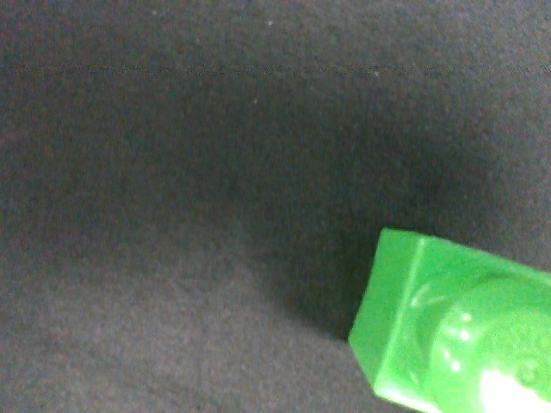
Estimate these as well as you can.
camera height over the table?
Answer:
The camera is at 0.135 m.
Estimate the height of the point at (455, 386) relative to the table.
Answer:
Its height is 0.056 m.
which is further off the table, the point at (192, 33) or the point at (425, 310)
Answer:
The point at (425, 310) is higher.
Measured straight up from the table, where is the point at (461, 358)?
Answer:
Its height is 0.056 m.
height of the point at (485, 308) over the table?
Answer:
Its height is 0.055 m.
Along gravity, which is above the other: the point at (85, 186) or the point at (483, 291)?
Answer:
The point at (483, 291) is higher.
